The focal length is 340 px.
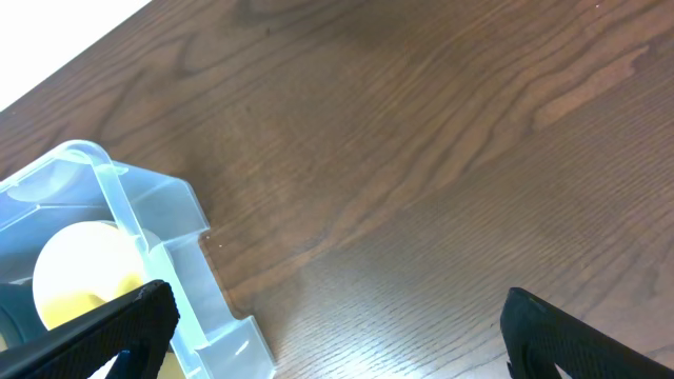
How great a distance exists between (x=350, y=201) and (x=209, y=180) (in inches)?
6.16

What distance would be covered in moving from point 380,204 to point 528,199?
139 mm

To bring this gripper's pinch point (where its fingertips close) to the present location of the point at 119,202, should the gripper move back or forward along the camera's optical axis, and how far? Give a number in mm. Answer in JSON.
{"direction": "forward", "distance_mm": 146}

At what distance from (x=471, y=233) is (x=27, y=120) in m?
0.53

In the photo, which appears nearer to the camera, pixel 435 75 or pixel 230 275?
pixel 435 75

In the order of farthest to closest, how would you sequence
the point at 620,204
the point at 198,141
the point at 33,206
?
the point at 198,141, the point at 620,204, the point at 33,206

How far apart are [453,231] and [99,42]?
45.1cm

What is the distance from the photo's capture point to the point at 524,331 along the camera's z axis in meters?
0.09

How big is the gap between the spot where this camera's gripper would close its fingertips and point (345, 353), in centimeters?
28.3

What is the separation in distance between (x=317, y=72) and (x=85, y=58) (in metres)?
0.28

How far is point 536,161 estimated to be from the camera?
0.32 metres

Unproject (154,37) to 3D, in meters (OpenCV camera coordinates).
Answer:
(-0.206, -0.173, 0.388)

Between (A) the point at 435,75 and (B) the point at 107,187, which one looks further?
(A) the point at 435,75

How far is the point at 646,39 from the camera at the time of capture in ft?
1.02

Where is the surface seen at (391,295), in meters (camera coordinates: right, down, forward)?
(0.057, 0.106, 0.339)

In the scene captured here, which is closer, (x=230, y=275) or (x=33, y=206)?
(x=33, y=206)

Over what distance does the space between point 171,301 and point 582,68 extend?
38.5 centimetres

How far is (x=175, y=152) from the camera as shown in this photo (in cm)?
38.0

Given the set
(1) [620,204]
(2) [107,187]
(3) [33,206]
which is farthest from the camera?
(1) [620,204]

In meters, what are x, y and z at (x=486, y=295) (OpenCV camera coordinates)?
(0.145, 0.103, 0.325)

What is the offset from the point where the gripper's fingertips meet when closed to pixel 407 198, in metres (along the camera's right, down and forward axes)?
(0.073, -0.025, 0.244)

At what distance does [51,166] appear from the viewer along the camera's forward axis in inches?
9.86

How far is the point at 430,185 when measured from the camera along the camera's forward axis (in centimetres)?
33.6

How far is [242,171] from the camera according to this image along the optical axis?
1.203 feet

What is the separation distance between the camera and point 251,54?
0.37 metres

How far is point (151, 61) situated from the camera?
0.39 m

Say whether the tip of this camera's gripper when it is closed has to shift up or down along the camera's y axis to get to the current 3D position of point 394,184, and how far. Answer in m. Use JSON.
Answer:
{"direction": "up", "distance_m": 0.038}
